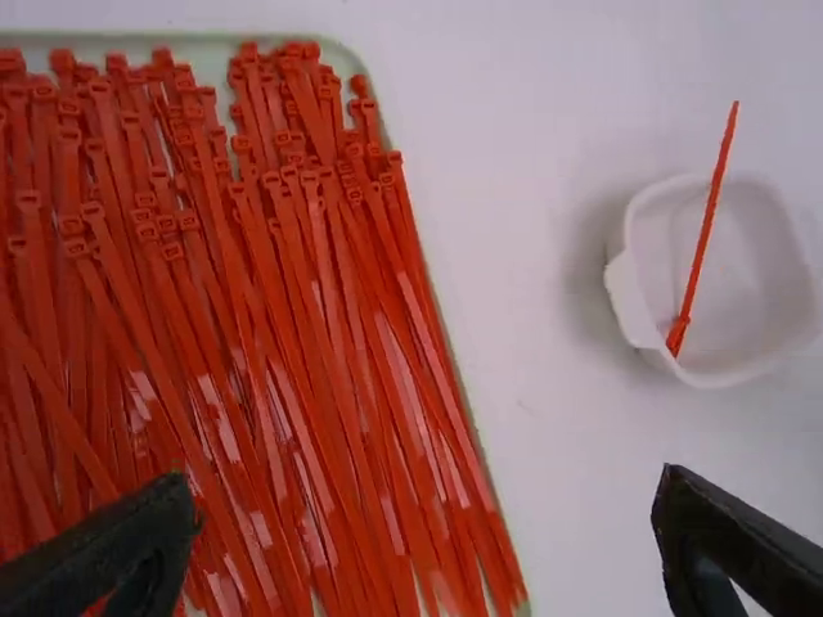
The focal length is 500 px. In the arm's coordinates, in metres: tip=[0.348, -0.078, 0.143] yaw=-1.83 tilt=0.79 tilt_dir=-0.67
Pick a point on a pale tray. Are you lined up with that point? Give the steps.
Pale tray: at (327, 52)
Spot straight below the gripper: (298, 465)
Gap right in the image ≈ 0.002 m
Gap up in the image ≈ 0.238 m
Image right, in the arm's axes = (cos(yaw), sin(yaw)) = (cos(-1.83), sin(-1.83)) = (-0.256, -0.967)
Image up, in the arm's axes = (-sin(yaw), cos(yaw)) = (0.967, -0.256)
Move = gap right · image right + gap up · image up = 0.002 · (-0.256, -0.967) + 0.238 · (0.967, -0.256) = (0.230, -0.063) m
Target = tip + move = (0.348, -0.078) + (0.230, -0.063) = (0.578, -0.141) m
Distance to move = √(0.230² + (-0.063)²) = 0.238 m
Lined up (within 0.02 m)? 0.238 ≥ 0.02, so no
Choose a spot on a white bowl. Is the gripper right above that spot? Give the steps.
White bowl: at (772, 354)
Spot straight below the gripper: (298, 465)
Gap right in the image ≈ 0.329 m
Gap up in the image ≈ 0.071 m
Image right, in the arm's axes = (cos(yaw), sin(yaw)) = (cos(-1.83), sin(-1.83)) = (-0.256, -0.967)
Image up, in the arm's axes = (-sin(yaw), cos(yaw)) = (0.967, -0.256)
Move = gap right · image right + gap up · image up = 0.329 · (-0.256, -0.967) + 0.071 · (0.967, -0.256) = (-0.016, -0.336) m
Target = tip + move = (0.348, -0.078) + (-0.016, -0.336) = (0.332, -0.414) m
Distance to move = √((-0.016)² + (-0.336)²) = 0.336 m
Lined up (within 0.02 m)? 0.336 ≥ 0.02, so no
